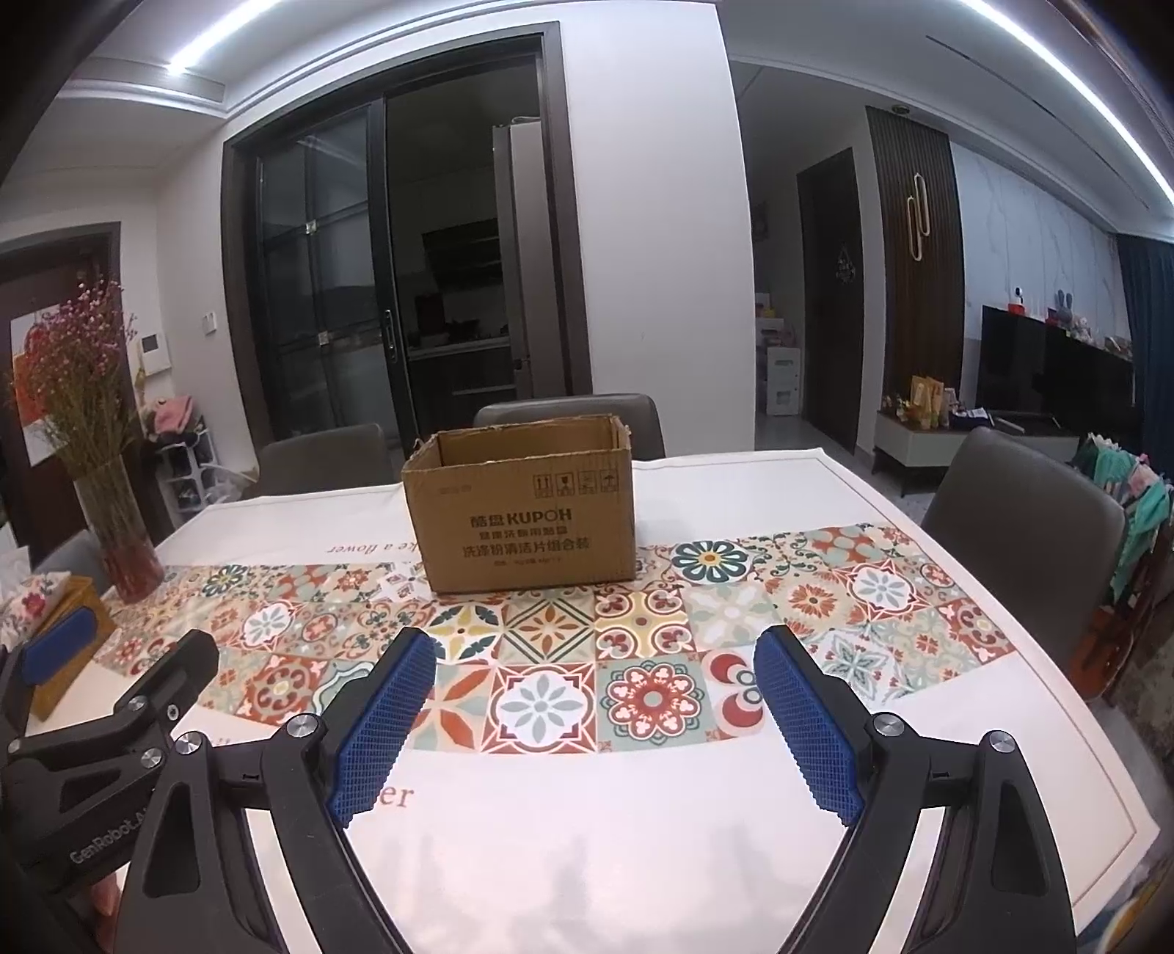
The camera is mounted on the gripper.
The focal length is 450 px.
1. Is the breadth of the cardboard box at (x=511, y=505) smaller than 500 millimetres? (Y/N)
Y
2. Distance from camera: which is greater, the cardboard box at (x=511, y=505) or the patterned tiled cloth?
the cardboard box
